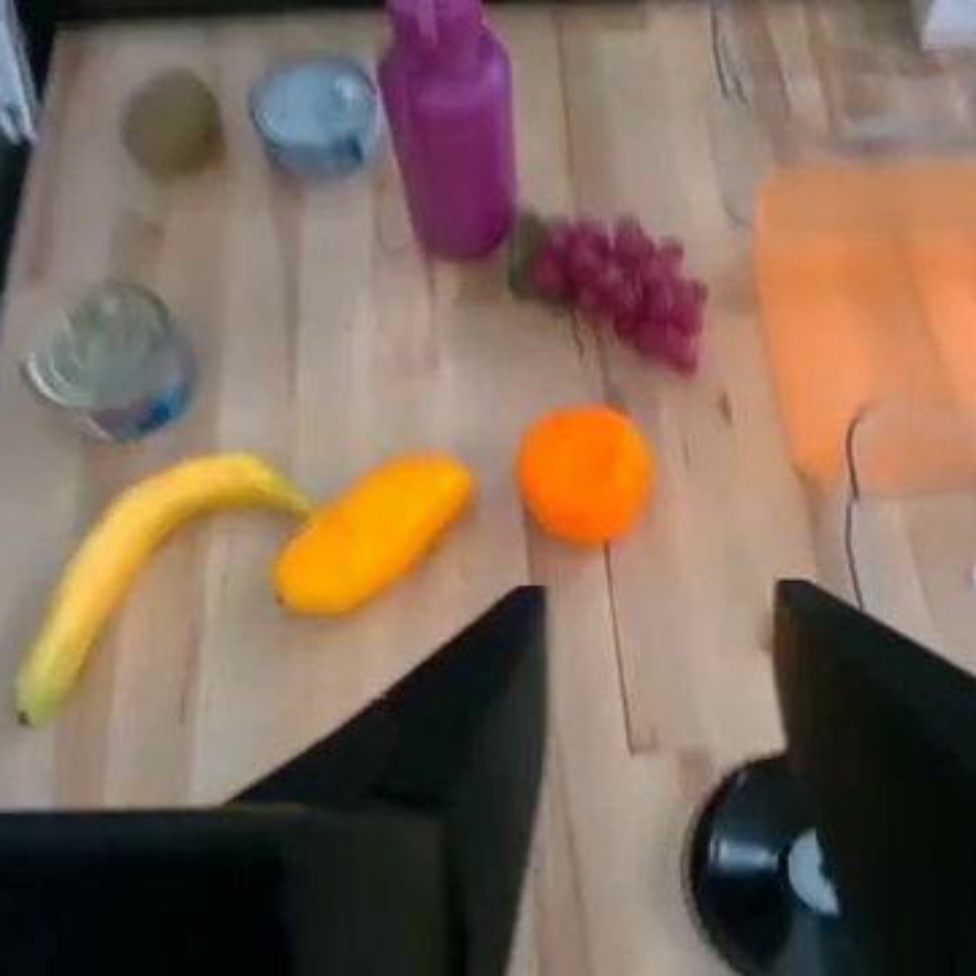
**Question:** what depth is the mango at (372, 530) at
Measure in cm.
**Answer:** Looks like 45.2 centimeters.

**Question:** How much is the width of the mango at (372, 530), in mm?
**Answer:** Looks like 52 millimeters.

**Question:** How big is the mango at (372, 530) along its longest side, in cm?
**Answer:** Best guess, 11.4 centimeters.

